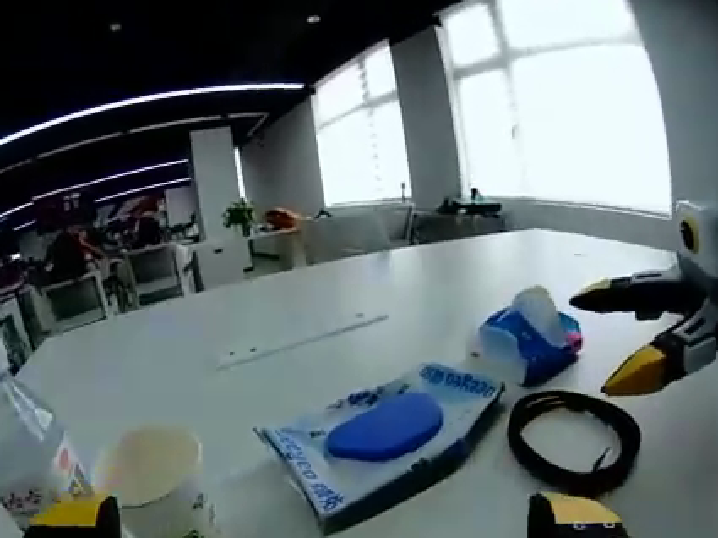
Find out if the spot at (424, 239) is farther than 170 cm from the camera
Yes.
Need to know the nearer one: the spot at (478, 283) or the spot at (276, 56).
spot at (478, 283)
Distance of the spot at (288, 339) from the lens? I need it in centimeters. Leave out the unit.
55.3
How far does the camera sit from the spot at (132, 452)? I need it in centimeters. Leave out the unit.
16.9
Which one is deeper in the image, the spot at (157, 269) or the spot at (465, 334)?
spot at (157, 269)
